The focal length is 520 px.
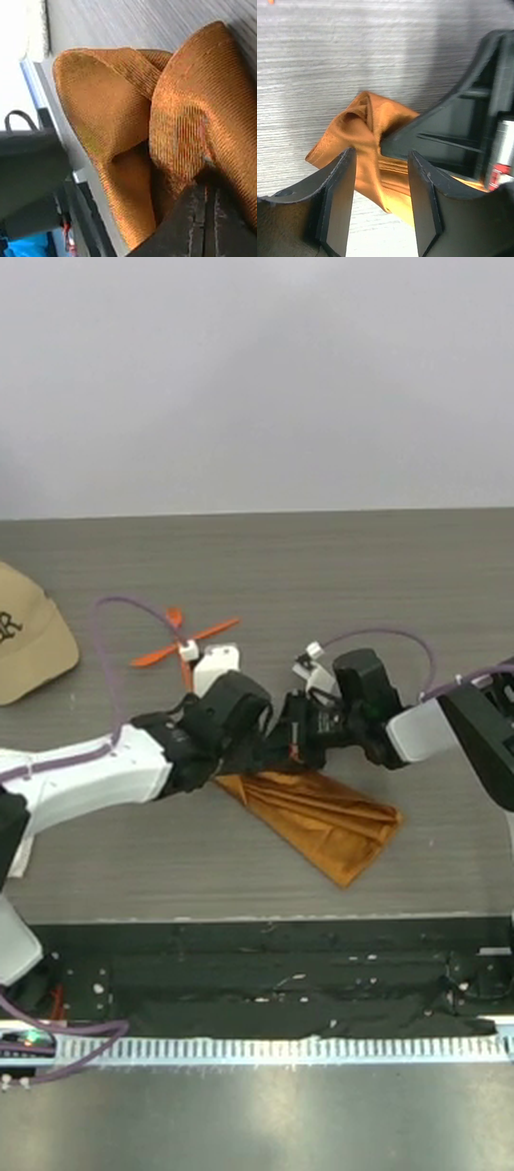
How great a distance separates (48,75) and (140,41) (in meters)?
0.30

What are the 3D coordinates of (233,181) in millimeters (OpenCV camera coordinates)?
(24, 12, 119)

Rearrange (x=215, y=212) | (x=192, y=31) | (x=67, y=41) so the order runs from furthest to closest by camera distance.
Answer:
(x=67, y=41)
(x=192, y=31)
(x=215, y=212)

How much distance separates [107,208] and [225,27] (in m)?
0.27

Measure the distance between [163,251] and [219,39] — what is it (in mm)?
57

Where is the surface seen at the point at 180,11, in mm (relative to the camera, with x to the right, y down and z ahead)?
(16, -36, 162)

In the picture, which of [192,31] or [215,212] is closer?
[215,212]

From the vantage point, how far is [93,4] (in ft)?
0.89

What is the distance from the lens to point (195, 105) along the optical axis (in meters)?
0.12

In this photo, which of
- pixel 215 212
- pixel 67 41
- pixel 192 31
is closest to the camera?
pixel 215 212

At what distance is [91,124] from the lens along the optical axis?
157 mm

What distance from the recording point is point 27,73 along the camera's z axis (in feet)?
2.20

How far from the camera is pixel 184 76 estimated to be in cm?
12.3

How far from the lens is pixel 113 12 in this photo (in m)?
0.24

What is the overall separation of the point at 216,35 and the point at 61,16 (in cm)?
25.4

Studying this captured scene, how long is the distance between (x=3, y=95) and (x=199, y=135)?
0.73 metres

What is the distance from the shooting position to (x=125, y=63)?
14.5 centimetres

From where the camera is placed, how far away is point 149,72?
0.14 meters

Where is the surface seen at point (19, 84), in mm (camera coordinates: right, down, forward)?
(-160, -66, 818)

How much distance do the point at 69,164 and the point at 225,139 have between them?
6.0 cm

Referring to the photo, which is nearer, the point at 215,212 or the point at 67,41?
the point at 215,212

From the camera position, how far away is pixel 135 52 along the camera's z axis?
0.484 ft
